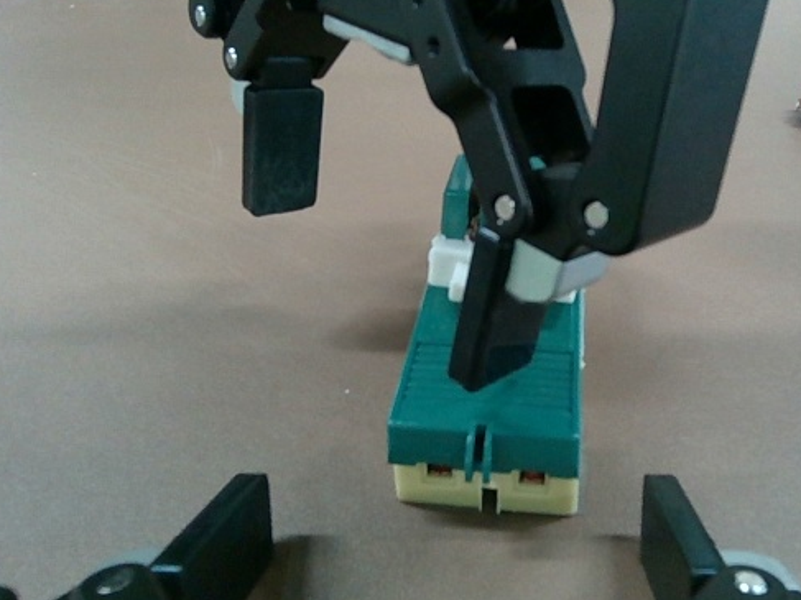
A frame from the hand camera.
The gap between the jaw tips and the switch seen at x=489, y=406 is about 37 millimetres.
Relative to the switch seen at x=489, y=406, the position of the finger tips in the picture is lower.
